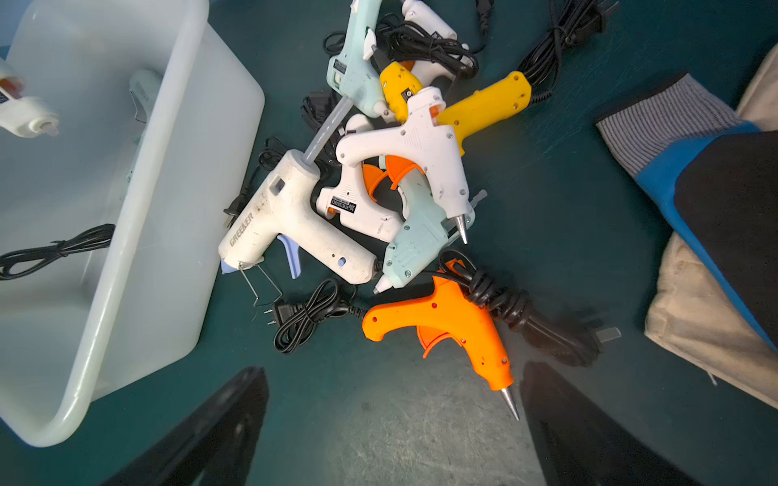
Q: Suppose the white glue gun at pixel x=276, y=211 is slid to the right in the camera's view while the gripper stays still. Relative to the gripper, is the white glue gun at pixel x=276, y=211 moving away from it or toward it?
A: toward it
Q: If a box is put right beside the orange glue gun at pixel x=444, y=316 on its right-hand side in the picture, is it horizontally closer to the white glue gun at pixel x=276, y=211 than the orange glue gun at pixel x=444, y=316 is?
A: no
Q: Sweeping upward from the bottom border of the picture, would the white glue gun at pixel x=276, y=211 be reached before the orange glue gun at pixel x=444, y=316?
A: no
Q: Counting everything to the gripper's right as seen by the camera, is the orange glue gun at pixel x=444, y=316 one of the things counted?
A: yes
